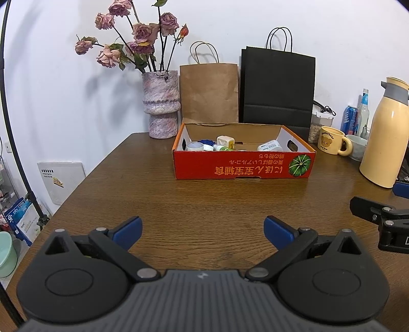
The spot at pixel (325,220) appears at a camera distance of 11.6 inches.
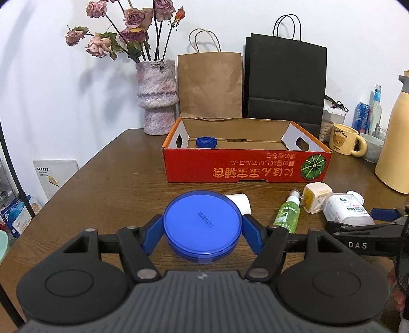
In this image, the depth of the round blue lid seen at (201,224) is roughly 5.7 inches.
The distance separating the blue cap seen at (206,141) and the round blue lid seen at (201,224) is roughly 14.3 inches.
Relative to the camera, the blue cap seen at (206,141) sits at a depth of 19.2 inches.
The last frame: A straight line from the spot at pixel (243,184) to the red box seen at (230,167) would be 1.8 inches long.
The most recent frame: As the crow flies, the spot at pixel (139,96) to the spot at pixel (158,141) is 6.3 inches.
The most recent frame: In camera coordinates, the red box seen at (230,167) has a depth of 13.3 inches.
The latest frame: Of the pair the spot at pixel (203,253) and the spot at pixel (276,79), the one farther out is the spot at pixel (276,79).
